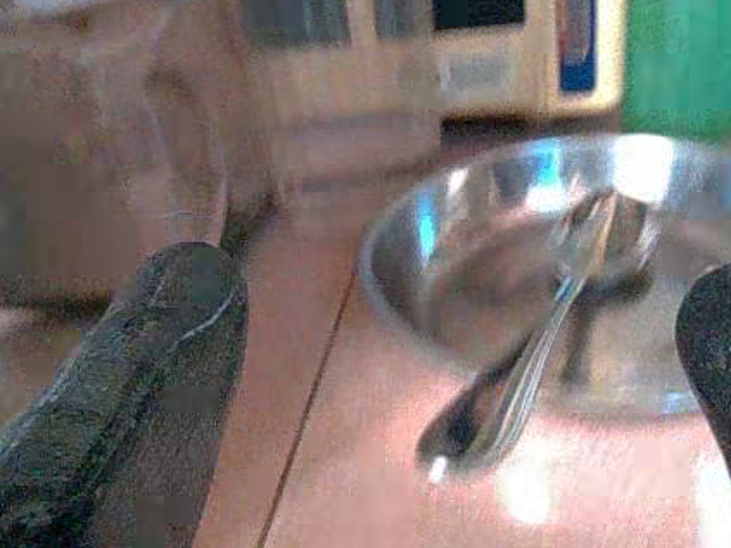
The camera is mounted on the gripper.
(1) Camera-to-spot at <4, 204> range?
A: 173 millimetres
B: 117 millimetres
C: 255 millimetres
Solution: C
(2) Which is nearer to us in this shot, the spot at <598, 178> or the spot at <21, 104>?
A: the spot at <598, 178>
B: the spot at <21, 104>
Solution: B
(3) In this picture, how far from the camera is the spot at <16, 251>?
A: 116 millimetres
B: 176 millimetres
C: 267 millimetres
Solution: C
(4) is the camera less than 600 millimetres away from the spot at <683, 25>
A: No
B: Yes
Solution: B
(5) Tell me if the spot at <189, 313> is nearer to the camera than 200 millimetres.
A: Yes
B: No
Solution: A
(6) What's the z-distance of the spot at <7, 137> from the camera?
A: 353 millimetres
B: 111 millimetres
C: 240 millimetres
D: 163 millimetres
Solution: C
